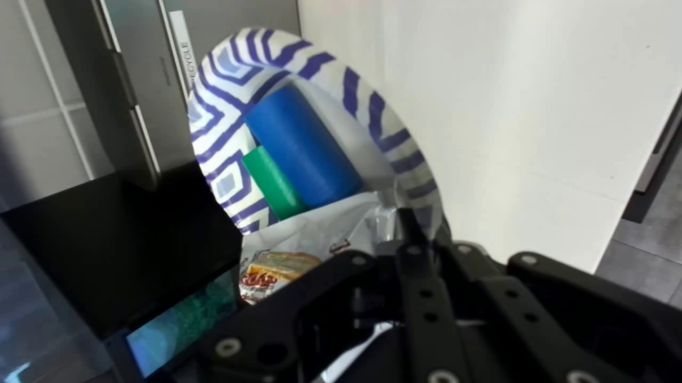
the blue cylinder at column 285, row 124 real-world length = 59 mm
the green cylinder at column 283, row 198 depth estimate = 212 mm
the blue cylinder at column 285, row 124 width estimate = 31 mm
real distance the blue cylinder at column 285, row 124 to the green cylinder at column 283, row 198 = 46 mm
